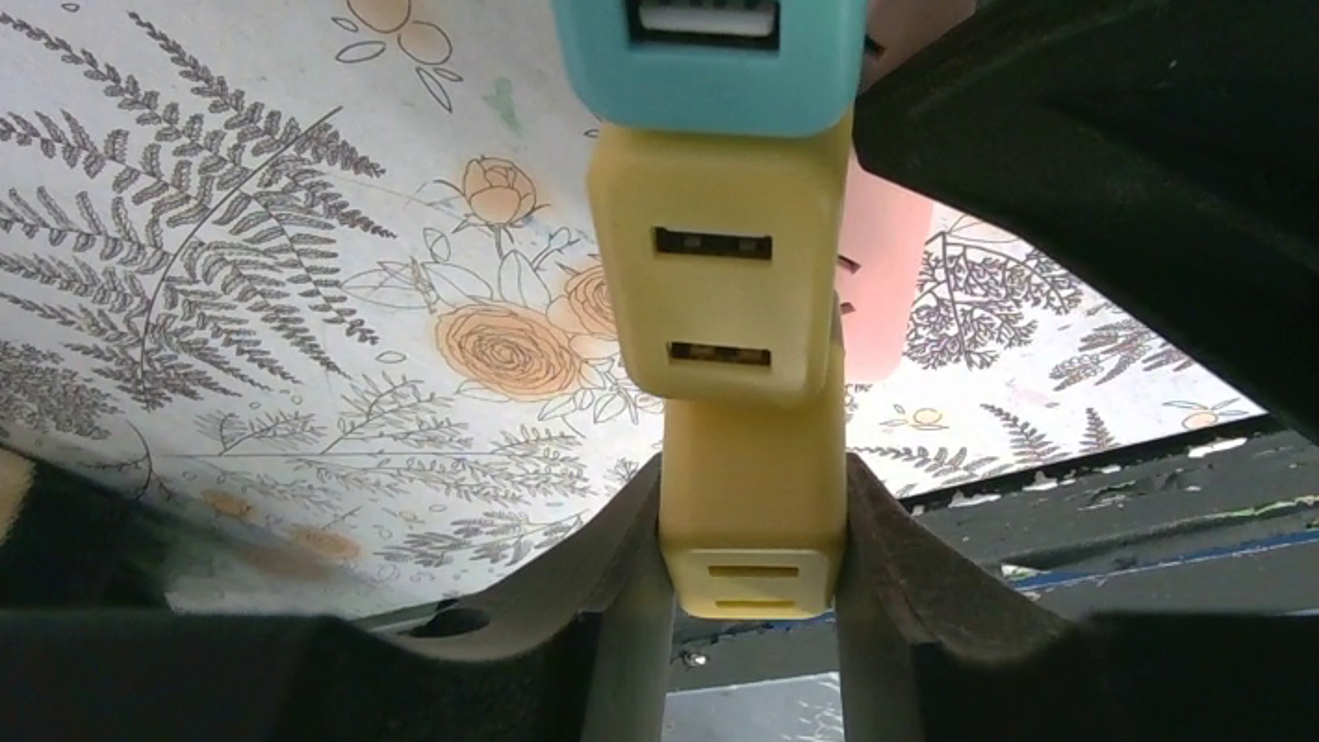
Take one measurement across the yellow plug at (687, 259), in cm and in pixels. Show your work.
Real span ≈ 2.4 cm
Edges: (603, 259), (835, 259)
Span in pixels = 835 - 603 = 232 px
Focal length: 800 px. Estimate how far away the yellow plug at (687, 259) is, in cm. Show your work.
Depth = focal length · real span / span in pixels = 800 · 2.4 / 232 = 8.3 cm
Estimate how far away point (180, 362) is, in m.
0.235
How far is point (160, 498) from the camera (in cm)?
30.7
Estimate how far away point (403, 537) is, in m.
0.315
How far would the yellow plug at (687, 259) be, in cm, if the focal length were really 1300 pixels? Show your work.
Depth = focal length · real span / span in pixels = 1300 · 2.4 / 232 = 13.4 cm
